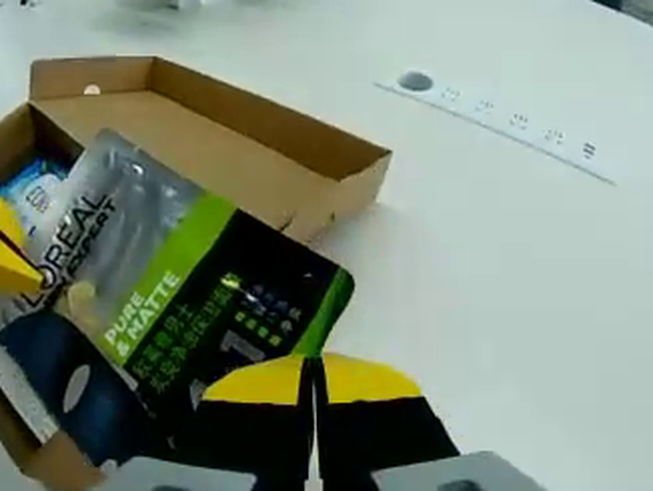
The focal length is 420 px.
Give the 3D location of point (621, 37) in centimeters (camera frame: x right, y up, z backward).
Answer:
(54.3, 34.3, -55.3)

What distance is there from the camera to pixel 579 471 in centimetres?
20.1

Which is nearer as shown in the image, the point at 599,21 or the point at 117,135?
the point at 117,135

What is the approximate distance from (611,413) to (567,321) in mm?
78

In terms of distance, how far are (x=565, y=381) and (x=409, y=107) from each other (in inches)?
12.18

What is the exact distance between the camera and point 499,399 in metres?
0.24

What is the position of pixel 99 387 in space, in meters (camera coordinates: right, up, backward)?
(-0.087, -0.060, -0.143)

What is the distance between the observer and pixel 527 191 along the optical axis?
13.51 inches

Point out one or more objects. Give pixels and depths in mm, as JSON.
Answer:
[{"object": "open cardboard box", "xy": [193, 123], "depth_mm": 369}]

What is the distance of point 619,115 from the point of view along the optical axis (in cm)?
41.2

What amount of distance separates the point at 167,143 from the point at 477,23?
510 mm

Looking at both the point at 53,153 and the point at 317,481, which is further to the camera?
the point at 53,153

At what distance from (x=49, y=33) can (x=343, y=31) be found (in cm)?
61.0

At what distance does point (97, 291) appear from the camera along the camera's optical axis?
15.2 cm

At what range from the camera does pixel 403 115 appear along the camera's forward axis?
41.3 cm

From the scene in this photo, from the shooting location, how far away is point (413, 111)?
418mm

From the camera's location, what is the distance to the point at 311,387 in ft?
0.34

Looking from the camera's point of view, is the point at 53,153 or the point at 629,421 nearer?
the point at 629,421
